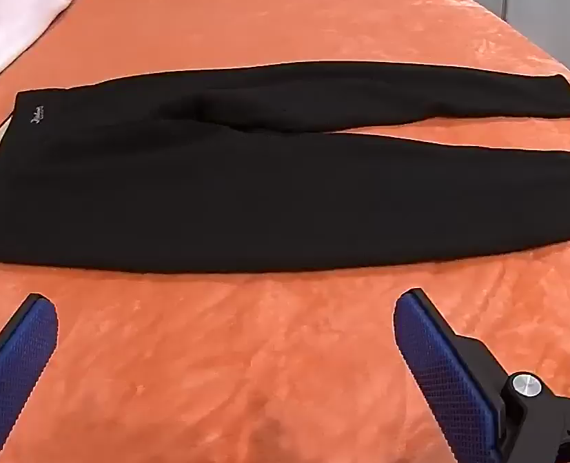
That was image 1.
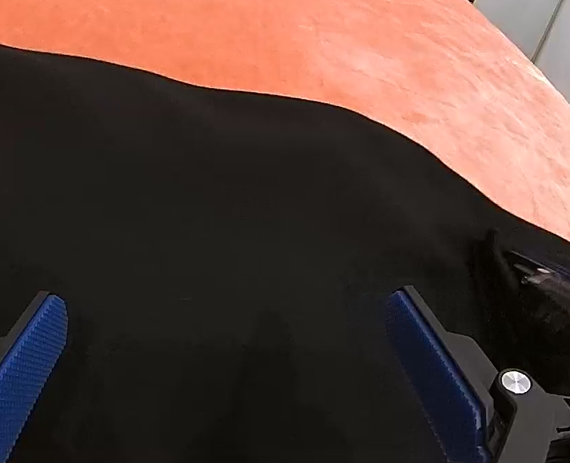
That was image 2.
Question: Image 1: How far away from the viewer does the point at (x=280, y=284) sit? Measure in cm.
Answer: 33.5 cm

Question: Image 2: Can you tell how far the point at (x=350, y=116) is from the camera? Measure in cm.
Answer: 23.3 cm

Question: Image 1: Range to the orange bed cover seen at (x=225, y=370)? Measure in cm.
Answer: 28.1 cm

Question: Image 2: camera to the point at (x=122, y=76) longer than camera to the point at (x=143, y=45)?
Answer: No

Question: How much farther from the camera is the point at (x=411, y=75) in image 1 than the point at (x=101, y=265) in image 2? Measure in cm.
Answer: 43.3 cm

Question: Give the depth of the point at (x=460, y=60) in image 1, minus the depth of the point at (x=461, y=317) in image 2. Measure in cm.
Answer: 47.5 cm

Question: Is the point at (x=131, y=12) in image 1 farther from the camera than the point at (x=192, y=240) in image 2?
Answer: Yes

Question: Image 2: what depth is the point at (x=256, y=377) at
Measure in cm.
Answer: 13.6 cm

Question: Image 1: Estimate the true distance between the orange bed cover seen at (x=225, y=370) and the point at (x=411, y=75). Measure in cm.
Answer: 48.2 cm

